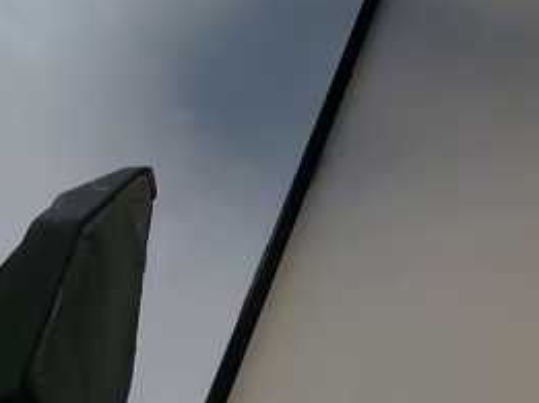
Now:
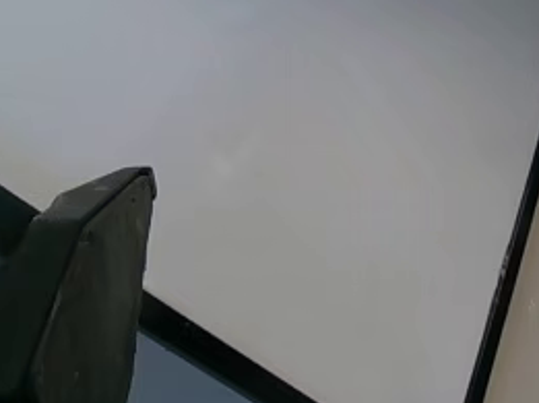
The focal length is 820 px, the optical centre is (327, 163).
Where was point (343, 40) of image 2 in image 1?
[94, 65]
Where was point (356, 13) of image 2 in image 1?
[109, 40]
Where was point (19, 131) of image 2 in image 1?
out of view
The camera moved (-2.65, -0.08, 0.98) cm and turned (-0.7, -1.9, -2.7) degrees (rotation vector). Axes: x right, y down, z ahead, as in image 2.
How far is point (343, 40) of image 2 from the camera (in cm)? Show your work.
Match in image 1: (94, 65)
Lens distortion: small
With the camera's turn undone = (94, 65) rotated by (0.7, 1.9, 2.7) degrees = (128, 46)
Shift in x = 128 - 343 = -215 px
Pixels from centre = 128 - 327 = -199 px
Depth = (focal length * move right - pixels from centre * move ahead) / shift = (820 * (-2.65) - (-199) * 0.98) / (-215) = (-2173 - (-195.02)) / (-215) = -1977.98 / (-215) = 9.2 cm
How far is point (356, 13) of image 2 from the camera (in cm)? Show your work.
Match in image 1: (109, 40)
Lens distortion: small
With the camera's turn undone = (109, 40) rotated by (0.7, 1.9, 2.7) degrees = (144, 21)
Shift in x = 144 - 356 = -212 px
Pixels from centre = 144 - 327 = -183 px
Depth = (focal length * move right - pixels from centre * move ahead) / shift = (820 * (-2.65) - (-183) * 0.98) / (-212) = (-2173 - (-179.34)) / (-212) = -1993.66 / (-212) = 9.4 cm
